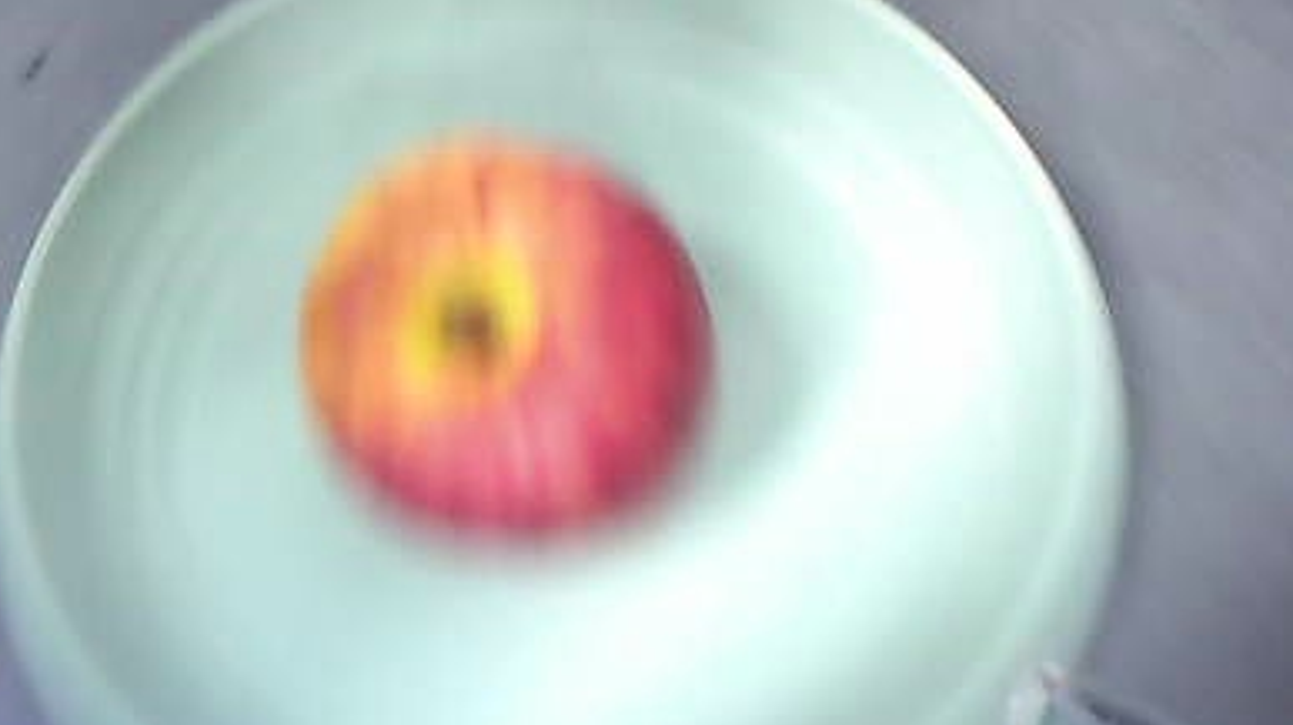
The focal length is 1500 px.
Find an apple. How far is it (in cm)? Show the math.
Pixel: (506, 322)
Endpoints: (308, 283), (704, 393)
Apparent size = sqrt((704 - 308)^2 + (393 - 283)^2) = 411 px
Actual size: about 6.6 cm
Depth = focal length * actual size / apparent size = 1500 * 6.6 / 411 = 24.1 cm
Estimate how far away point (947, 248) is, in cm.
28.7
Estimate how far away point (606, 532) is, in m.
0.29
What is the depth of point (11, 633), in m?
0.29
